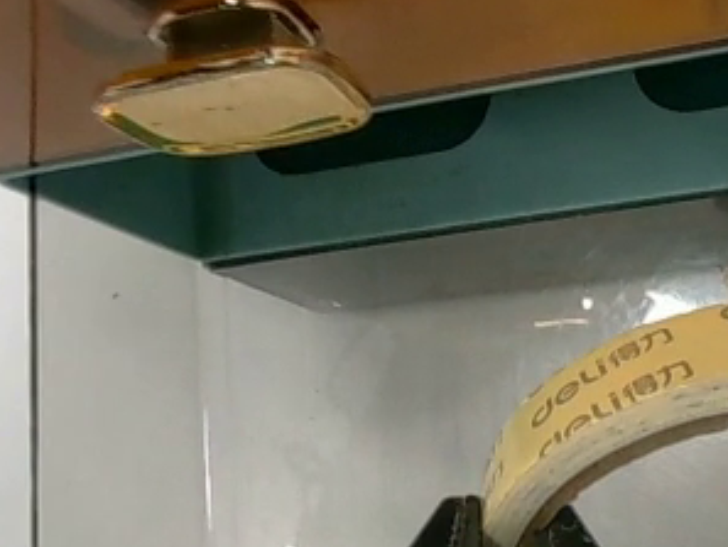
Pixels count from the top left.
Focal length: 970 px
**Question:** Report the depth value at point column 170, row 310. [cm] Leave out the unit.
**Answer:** 39.3

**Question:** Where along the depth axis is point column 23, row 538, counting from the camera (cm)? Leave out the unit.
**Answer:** 39.7

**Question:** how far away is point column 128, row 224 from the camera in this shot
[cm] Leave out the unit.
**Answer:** 25.9

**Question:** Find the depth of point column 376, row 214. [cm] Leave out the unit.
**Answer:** 26.6

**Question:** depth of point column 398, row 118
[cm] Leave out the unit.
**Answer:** 26.4

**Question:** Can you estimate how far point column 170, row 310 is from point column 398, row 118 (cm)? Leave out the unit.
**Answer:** 16.4

